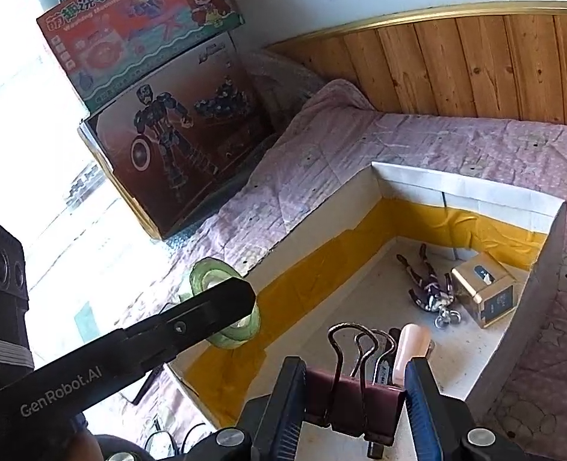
Find the gold carton and give the pixel. Format: JSON

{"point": [486, 287]}

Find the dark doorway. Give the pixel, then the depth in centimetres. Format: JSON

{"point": null, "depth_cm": null}

What's the depth to the maroon binder clip in centimetres? Format: JSON

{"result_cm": 10}

